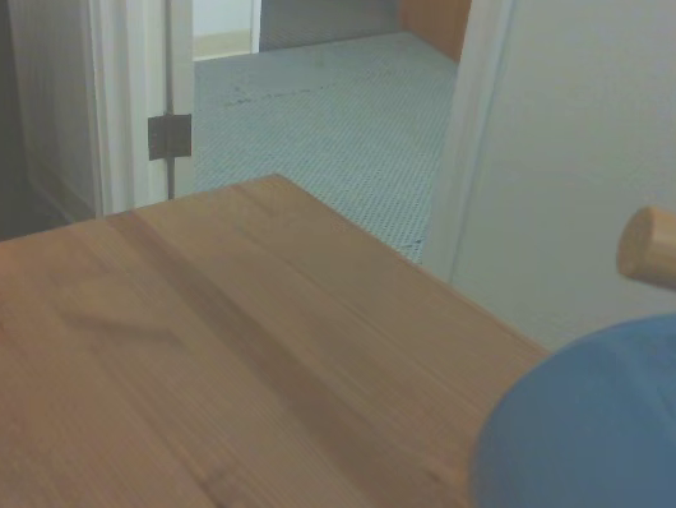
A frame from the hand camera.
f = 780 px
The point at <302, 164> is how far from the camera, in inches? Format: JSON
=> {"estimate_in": 89.8}
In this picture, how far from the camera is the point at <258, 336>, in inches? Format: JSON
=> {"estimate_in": 17.6}
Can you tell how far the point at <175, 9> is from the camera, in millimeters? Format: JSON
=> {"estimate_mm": 1563}
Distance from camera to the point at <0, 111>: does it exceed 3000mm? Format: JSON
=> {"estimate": false}
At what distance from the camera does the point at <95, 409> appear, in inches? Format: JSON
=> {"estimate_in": 15.2}
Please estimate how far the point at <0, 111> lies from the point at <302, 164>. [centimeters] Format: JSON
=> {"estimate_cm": 87.1}
